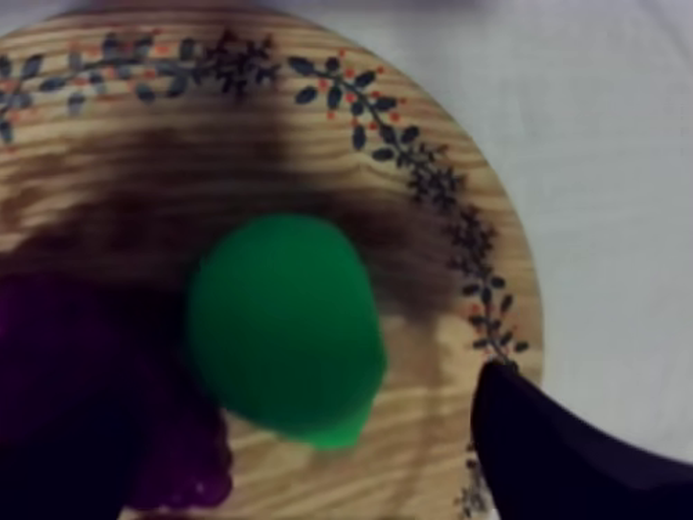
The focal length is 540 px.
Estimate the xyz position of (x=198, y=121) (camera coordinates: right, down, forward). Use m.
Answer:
(-0.046, -0.044, 0.160)

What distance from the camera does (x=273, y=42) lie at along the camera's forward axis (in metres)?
0.158

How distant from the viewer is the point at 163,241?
171 mm

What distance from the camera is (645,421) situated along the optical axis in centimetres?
27.7

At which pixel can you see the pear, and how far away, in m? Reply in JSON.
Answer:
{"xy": [287, 332], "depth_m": 0.139}

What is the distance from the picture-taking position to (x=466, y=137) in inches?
7.25

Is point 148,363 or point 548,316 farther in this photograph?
point 548,316

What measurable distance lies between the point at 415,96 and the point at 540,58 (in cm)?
6.4

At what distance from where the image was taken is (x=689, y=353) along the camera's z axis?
27.3 cm

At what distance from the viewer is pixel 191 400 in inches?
5.61

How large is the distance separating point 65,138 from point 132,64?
0.031m

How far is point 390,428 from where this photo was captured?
0.214 metres

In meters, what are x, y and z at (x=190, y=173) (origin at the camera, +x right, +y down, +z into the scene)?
(-0.050, -0.028, 0.166)

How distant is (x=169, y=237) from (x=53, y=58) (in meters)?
0.071

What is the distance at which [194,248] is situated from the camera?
0.175 metres

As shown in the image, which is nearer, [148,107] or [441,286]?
[148,107]

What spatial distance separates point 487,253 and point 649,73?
12.5 cm

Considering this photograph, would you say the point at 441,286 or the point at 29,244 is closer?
the point at 29,244
